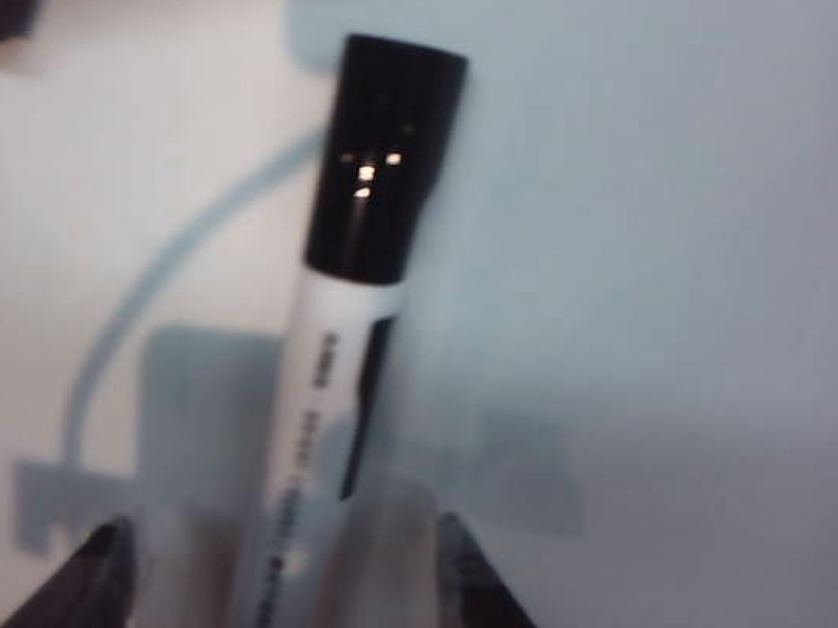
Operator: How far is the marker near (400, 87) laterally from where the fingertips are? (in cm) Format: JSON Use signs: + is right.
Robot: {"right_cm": 1.5}
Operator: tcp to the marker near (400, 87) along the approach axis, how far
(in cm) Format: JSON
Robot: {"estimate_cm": 2.6}
